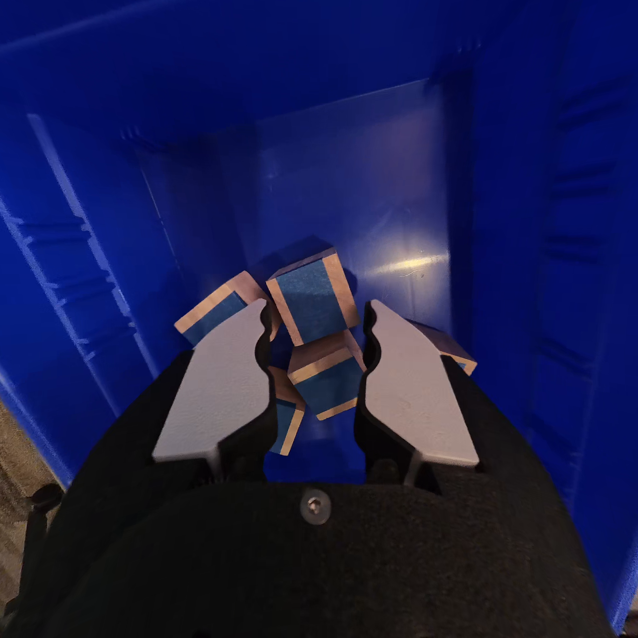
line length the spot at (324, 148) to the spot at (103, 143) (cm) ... 10.9
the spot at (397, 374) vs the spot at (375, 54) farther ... spot at (375, 54)
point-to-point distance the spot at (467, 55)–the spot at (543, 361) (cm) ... 14.6
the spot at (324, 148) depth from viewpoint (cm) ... 14.7
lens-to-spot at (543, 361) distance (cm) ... 12.7
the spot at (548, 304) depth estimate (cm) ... 11.9
